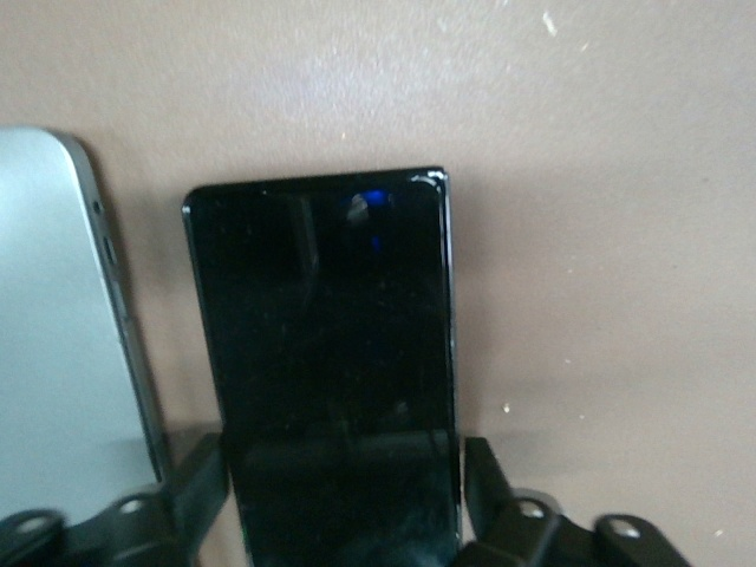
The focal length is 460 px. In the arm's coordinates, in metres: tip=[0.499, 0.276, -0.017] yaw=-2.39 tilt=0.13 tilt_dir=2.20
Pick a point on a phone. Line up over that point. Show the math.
Phone: pixel (325, 343)
Where the gripper would land: (350, 451)
Gap right in the image ~ -0.004 m
Gap up in the image ~ 0.053 m
Image right, in the arm's axes = (cos(yaw), sin(yaw)) = (cos(-2.39), sin(-2.39)) = (-0.731, -0.683)
Image up, in the arm's axes = (-sin(yaw), cos(yaw)) = (0.683, -0.731)
Move = gap right * image right + gap up * image up = -0.004 * (-0.731, -0.683) + 0.053 * (0.683, -0.731) = (0.039, -0.036) m
Target = tip + move = (0.499, 0.276) + (0.039, -0.036) = (0.538, 0.240) m
Distance to move = sqrt(0.039**2 + (-0.036)**2) = 0.053 m
Already lined up (within 0.02 m)? 0.053 >= 0.02, so no
